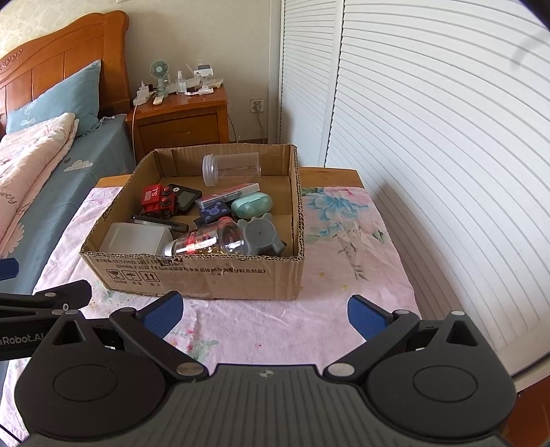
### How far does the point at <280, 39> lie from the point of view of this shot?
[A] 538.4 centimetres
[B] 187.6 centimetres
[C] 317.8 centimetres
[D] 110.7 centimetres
[D]

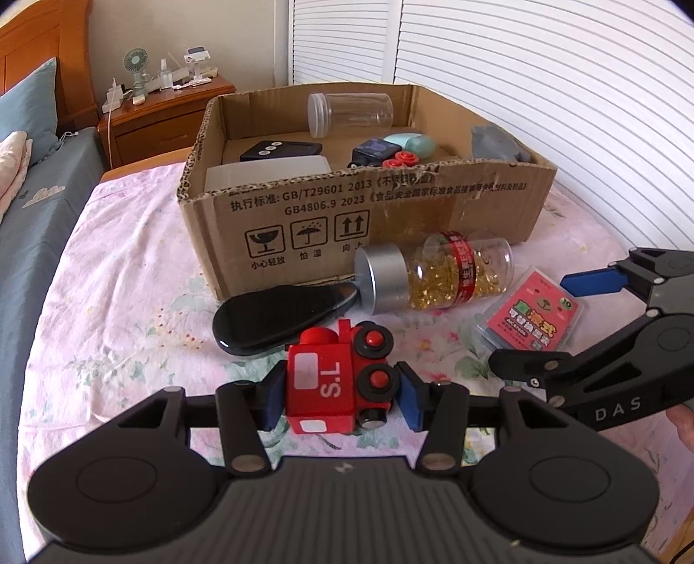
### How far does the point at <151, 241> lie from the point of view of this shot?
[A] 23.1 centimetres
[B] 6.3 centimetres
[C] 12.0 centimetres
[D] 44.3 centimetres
[A]

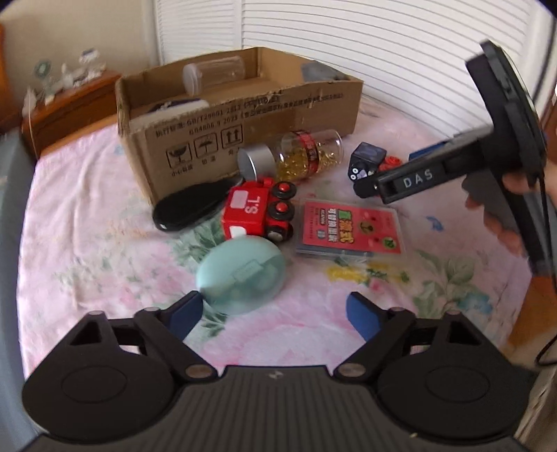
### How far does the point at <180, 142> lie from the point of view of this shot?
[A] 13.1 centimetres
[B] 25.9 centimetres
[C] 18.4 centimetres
[C]

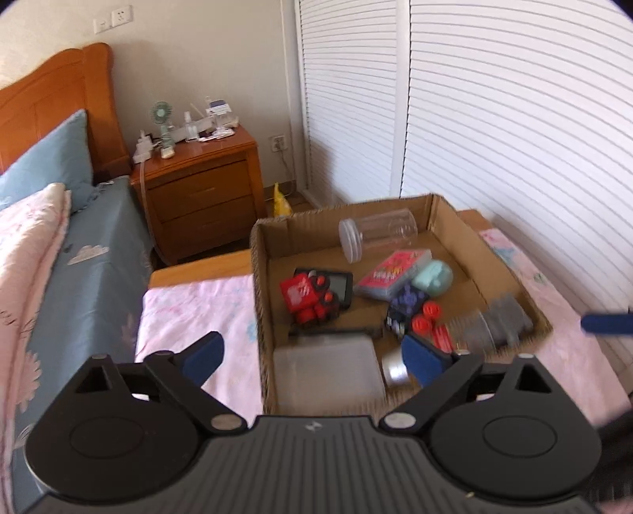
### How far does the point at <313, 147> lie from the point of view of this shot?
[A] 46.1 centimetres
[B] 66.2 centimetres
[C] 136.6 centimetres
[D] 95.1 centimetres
[C]

